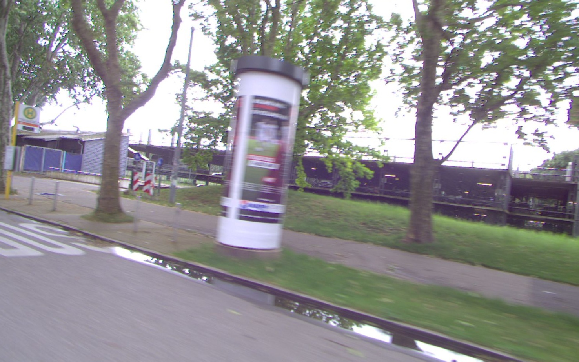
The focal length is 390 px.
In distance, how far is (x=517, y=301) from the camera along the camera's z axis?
23.1 ft

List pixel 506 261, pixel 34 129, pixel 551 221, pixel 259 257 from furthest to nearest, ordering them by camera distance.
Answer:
pixel 551 221
pixel 34 129
pixel 506 261
pixel 259 257

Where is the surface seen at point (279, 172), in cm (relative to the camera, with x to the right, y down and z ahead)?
(-20, -17, 833)

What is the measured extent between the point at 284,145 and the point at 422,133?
6844mm

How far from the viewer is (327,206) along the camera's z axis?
2056cm

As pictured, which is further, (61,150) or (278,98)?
(61,150)

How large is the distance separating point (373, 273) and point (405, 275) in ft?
3.54

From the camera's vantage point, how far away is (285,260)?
8214 millimetres

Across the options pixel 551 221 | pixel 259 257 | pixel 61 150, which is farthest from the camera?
pixel 61 150

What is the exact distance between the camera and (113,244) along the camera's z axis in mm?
8756

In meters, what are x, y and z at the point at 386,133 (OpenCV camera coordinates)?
(7.66, -3.53, 30.07)

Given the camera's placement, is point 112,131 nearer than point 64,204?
Yes

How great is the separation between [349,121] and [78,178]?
933 inches

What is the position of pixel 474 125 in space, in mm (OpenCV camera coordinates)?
(6350, -1840, 13017)

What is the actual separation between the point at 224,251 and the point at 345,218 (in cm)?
1065

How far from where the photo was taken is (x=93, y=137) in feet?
126

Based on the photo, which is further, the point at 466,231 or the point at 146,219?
the point at 466,231

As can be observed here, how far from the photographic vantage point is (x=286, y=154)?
27.8ft

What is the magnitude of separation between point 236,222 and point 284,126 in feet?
7.26

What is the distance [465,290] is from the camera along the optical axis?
7607mm

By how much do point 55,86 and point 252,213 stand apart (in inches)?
1303

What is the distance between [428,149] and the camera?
43.7 feet

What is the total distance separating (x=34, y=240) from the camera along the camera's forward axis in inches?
322
